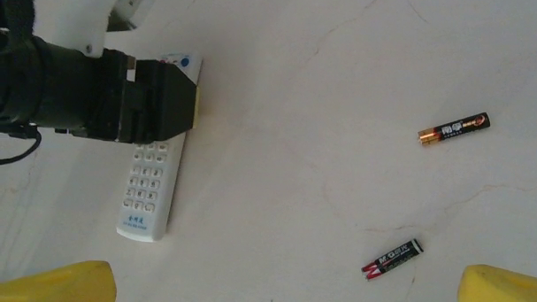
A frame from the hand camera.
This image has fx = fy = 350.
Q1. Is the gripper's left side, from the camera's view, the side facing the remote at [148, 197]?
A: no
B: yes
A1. B

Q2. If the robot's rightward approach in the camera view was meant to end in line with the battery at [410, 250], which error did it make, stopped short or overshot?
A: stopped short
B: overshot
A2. A

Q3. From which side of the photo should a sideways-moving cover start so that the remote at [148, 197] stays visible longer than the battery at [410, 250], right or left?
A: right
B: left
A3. A

